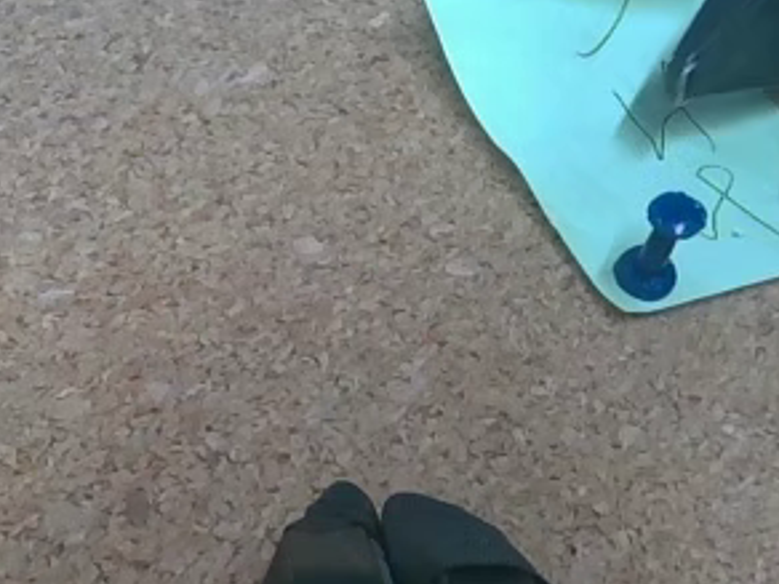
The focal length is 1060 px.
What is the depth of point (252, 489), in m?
0.109
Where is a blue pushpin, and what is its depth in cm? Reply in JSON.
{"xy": [646, 273], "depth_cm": 13.0}
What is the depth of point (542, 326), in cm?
12.7
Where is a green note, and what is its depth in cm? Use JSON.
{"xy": [564, 9], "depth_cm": 16.5}
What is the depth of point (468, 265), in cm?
13.2
